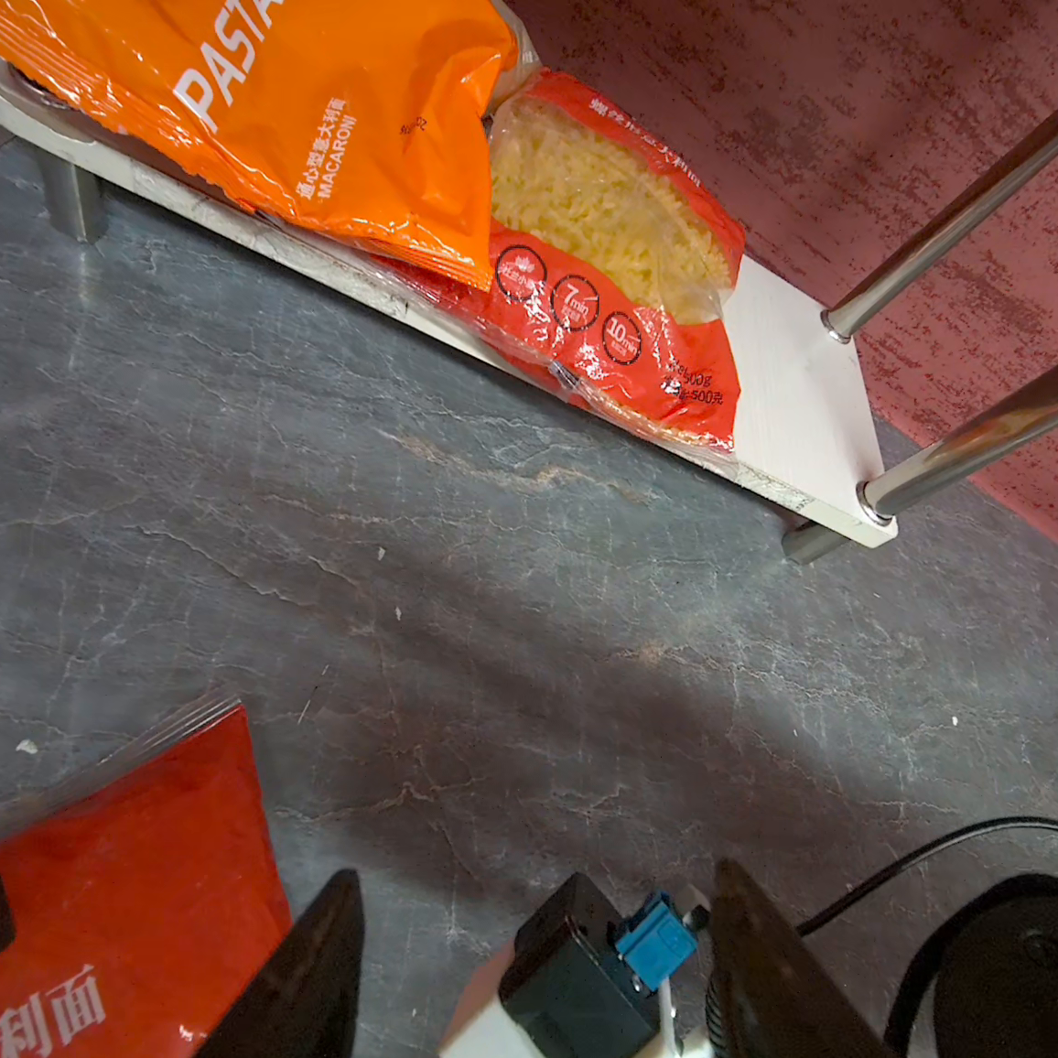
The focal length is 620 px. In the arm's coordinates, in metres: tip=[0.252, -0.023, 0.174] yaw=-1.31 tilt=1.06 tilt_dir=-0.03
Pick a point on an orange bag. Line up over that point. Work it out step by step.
Orange bag: pixel (316, 104)
Going straight down, the gripper lands at: (317, 920)
Offset right in the image: about -0.063 m
Offset up in the image: about 0.259 m
Image right, in the arm's axes = (cos(yaw), sin(yaw)) = (cos(-1.31), sin(-1.31)) = (0.258, -0.966)
Image up, in the arm's axes = (-sin(yaw), cos(yaw)) = (0.966, 0.258)
Move = offset right * image right + offset up * image up = -0.063 * (0.258, -0.966) + 0.259 * (0.966, 0.258) = (0.234, 0.128) m
New position = tip + move = (0.252, -0.023) + (0.234, 0.128) = (0.486, 0.105) m
Length of the move = sqrt(0.234^2 + 0.128^2) = 0.267 m
Lined up before moving (within 0.02 m)? 0.267 >= 0.02, so no
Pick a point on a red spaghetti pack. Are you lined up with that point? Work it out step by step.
Red spaghetti pack: pixel (65, 955)
Going straight down, the gripper lands at: (317, 920)
Offset right in the image: about -0.069 m
Offset up in the image: about -0.007 m
Image right, in the arm's axes = (cos(yaw), sin(yaw)) = (cos(-1.31), sin(-1.31)) = (0.258, -0.966)
Image up, in the arm's axes = (-sin(yaw), cos(yaw)) = (0.966, 0.258)
Move = offset right * image right + offset up * image up = -0.069 * (0.258, -0.966) + (-0.007) * (0.966, 0.258) = (-0.025, 0.065) m
New position = tip + move = (0.252, -0.023) + (-0.025, 0.065) = (0.227, 0.042) m
Length of the move = sqrt((-0.025)^2 + 0.065^2) = 0.070 m
Lined up (within 0.02 m)? 0.070 >= 0.02, so no
